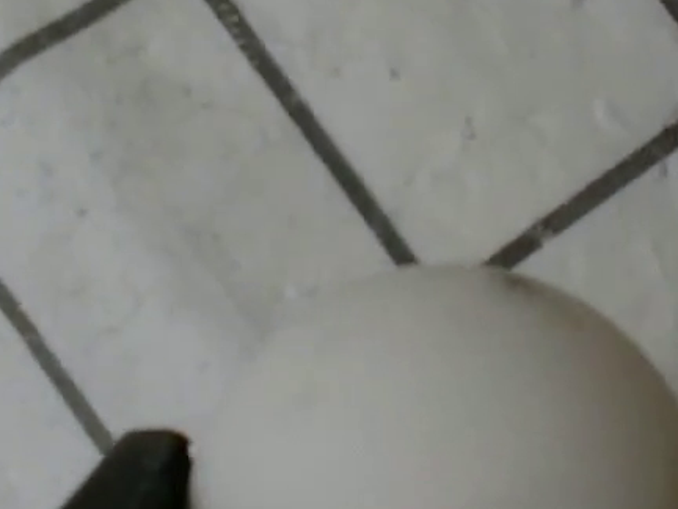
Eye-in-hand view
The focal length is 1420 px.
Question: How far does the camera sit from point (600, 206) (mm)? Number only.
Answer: 184

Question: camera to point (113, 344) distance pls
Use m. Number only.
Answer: 0.191

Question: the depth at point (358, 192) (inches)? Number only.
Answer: 7.4

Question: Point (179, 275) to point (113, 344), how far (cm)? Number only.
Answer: 1.3

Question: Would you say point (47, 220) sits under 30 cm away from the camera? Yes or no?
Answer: yes

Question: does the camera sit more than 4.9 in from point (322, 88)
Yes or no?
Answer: yes

